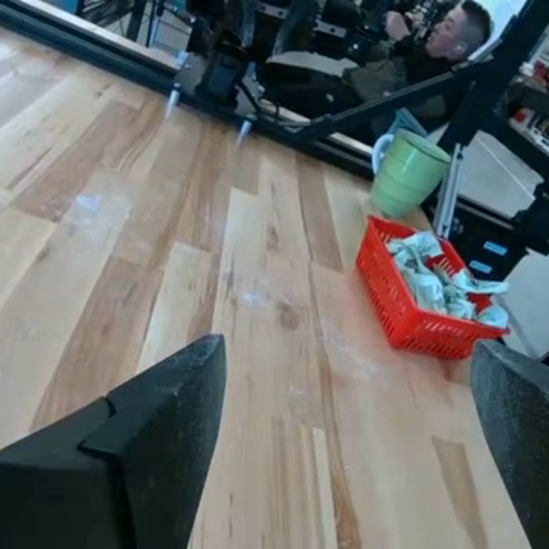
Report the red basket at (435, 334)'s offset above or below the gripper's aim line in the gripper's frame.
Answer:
It's 144mm down in the gripper's frame.
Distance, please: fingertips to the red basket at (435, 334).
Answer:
Something like 354mm.
